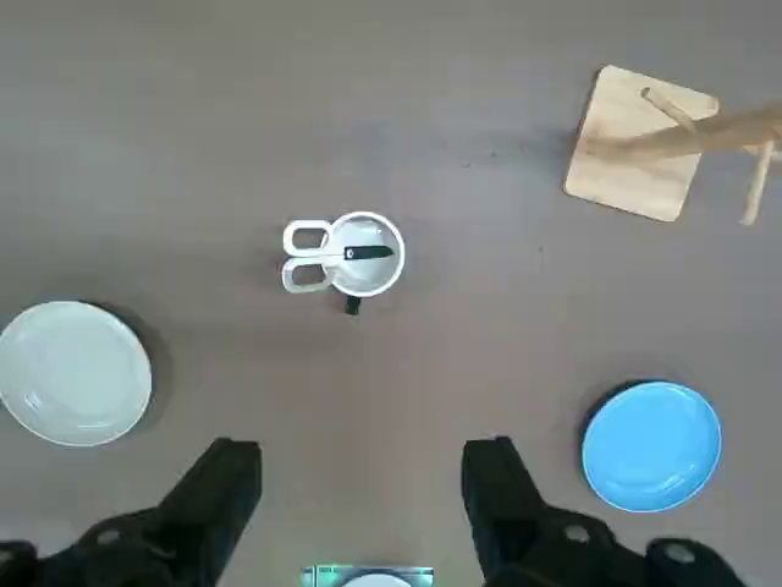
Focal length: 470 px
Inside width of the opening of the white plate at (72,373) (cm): 19 cm
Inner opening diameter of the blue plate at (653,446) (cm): 19 cm
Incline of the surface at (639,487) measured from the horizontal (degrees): 17 deg
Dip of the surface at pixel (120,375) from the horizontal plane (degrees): 2 deg
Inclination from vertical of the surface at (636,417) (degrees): 85 deg
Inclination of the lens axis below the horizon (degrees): 80 deg
